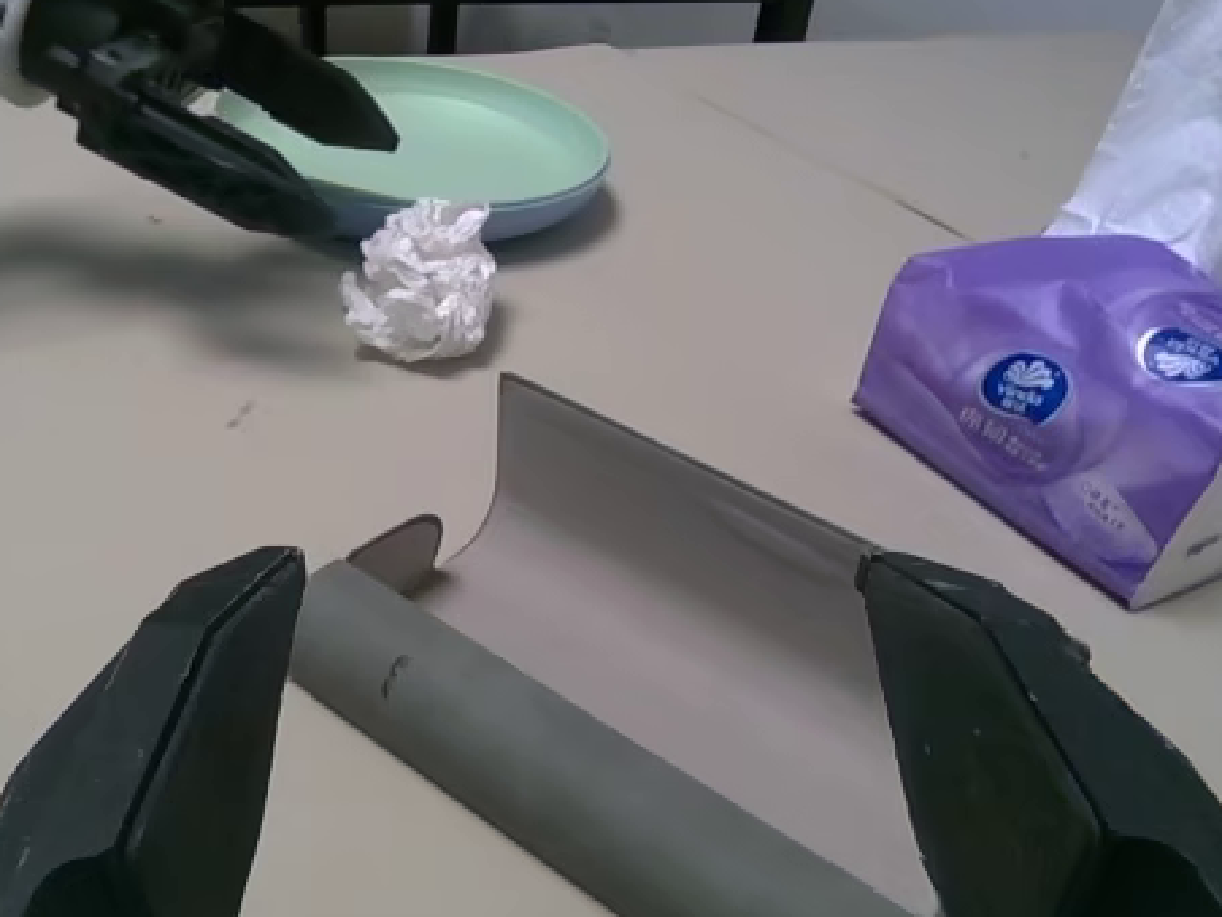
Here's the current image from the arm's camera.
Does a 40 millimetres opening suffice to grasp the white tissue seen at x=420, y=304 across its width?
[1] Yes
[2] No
[2]
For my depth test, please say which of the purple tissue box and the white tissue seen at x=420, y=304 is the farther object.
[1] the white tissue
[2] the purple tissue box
[1]
